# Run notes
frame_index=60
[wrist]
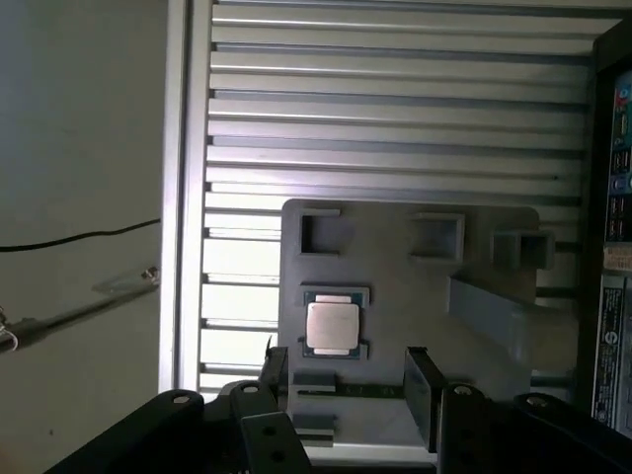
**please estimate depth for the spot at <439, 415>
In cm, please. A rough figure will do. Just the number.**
12

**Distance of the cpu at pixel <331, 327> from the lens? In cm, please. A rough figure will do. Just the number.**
32

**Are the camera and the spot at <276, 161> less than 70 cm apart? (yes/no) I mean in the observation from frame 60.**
yes

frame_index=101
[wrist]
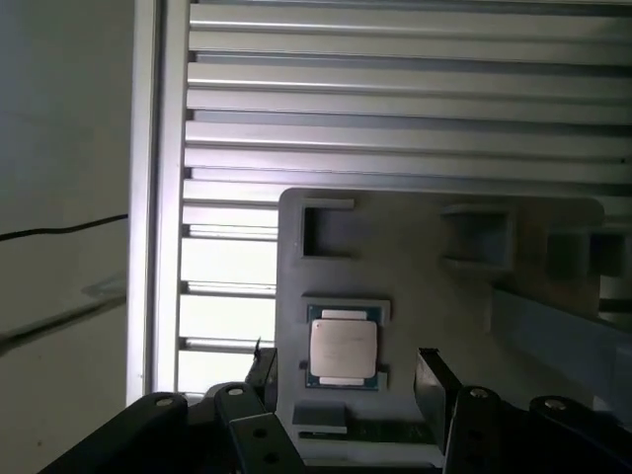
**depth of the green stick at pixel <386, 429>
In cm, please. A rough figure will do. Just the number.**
26

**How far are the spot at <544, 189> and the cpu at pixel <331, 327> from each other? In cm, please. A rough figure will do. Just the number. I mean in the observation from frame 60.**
22

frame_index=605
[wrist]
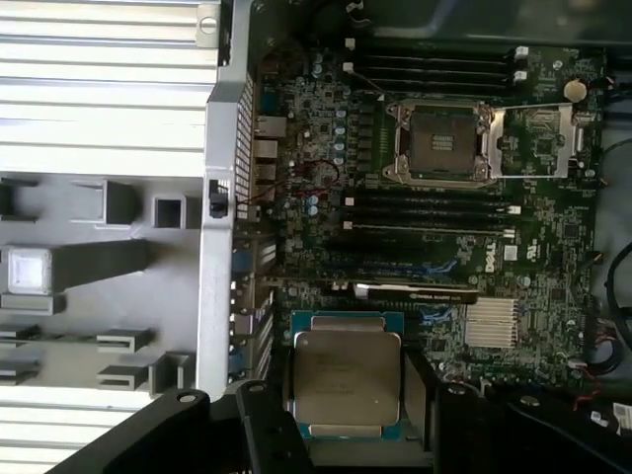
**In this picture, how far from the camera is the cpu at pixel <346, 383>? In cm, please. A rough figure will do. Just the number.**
16

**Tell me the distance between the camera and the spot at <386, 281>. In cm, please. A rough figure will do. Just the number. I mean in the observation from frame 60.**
33

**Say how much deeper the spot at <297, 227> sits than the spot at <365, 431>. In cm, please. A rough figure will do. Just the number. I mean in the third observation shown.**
20

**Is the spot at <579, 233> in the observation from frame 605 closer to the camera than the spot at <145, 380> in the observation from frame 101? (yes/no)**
no

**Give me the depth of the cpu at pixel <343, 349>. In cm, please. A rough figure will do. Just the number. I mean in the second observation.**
25

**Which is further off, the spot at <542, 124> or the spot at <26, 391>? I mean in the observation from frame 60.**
spot at <26, 391>

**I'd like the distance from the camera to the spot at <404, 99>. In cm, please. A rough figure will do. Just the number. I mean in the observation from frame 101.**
26

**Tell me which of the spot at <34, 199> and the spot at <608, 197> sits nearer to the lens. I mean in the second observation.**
spot at <608, 197>

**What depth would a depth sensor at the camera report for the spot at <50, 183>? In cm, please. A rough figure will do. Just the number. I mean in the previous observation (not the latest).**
110

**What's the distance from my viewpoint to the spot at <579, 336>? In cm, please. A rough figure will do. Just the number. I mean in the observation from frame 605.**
34

